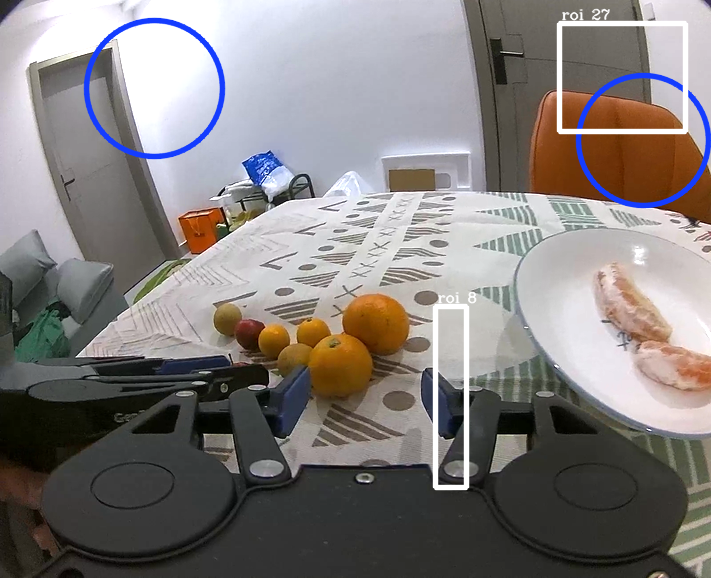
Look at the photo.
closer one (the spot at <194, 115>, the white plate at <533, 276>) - The white plate at <533, 276>
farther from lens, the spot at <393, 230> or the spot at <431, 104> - The spot at <431, 104>
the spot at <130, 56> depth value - 156cm
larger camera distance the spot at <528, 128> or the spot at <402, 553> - The spot at <528, 128>
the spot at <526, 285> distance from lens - 19cm
